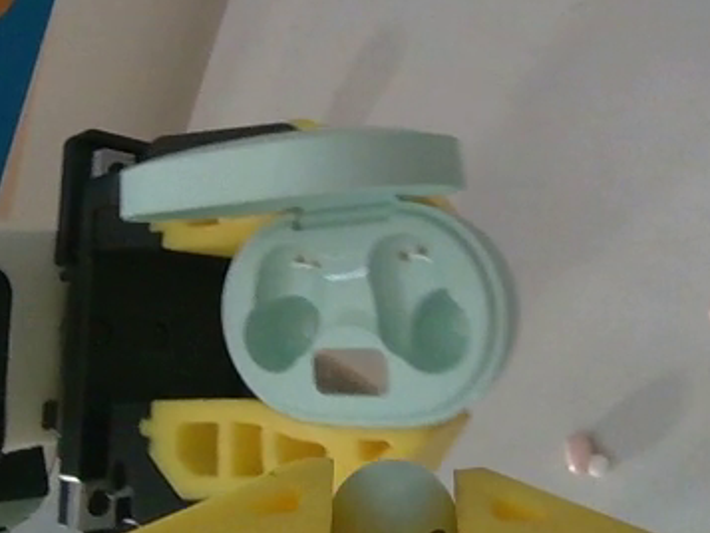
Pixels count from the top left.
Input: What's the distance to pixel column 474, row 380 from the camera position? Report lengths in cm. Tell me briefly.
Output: The camera sees pixel column 474, row 380 at a depth of 13.2 centimeters.
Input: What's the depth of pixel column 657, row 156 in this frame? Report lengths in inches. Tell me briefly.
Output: Pixel column 657, row 156 lies at roughly 16.5 inches from the camera.
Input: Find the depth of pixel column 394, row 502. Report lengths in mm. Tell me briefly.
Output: The z-distance from the camera to pixel column 394, row 502 is 84 millimeters.
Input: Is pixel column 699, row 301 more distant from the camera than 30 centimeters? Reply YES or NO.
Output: YES
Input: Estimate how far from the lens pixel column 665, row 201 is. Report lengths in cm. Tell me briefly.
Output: Along the camera's viewing axis, pixel column 665, row 201 is 41.5 centimeters out.
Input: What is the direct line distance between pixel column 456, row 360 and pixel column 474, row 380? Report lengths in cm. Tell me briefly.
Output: Going straight from pixel column 456, row 360 to pixel column 474, row 380 covers 0.5 centimeters.
